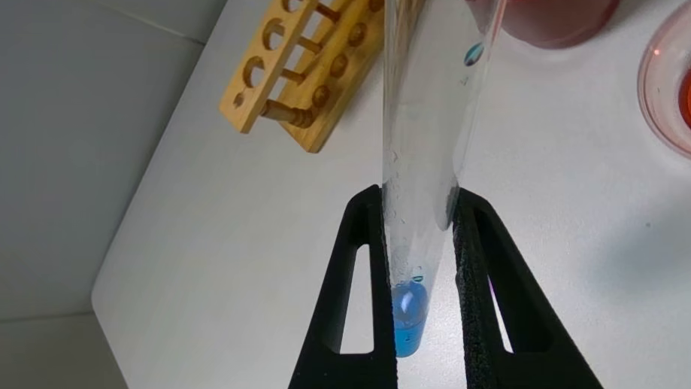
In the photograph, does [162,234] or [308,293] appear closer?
[308,293]

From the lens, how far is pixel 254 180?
48.1cm

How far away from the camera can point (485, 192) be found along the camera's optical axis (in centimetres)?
32.7

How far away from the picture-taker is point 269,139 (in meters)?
0.472

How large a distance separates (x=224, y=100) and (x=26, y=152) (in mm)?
283

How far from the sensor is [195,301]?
20.75 inches

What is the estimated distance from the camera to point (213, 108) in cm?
53.3

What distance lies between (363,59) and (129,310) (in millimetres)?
439

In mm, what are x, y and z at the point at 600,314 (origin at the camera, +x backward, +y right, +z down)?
(-272, 151, 70)

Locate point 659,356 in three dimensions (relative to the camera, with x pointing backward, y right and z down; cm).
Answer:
(-25.0, 17.3, 8.9)

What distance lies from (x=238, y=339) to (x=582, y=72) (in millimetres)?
379

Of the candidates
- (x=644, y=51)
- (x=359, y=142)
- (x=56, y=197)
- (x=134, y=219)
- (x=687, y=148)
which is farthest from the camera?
(x=134, y=219)

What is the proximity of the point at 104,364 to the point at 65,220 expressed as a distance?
320 mm

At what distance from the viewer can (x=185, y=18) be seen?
1.758 ft

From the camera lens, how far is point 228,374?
481 mm

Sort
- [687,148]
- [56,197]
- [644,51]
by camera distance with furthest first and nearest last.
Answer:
[56,197] > [644,51] > [687,148]

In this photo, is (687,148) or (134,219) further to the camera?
(134,219)

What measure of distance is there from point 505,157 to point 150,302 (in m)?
0.456

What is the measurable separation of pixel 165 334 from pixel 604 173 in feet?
1.593

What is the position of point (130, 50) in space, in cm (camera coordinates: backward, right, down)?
(-52.6, -22.1, -14.8)

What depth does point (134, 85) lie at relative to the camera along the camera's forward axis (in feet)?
1.810

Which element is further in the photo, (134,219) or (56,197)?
(134,219)

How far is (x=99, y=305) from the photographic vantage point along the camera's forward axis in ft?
2.178
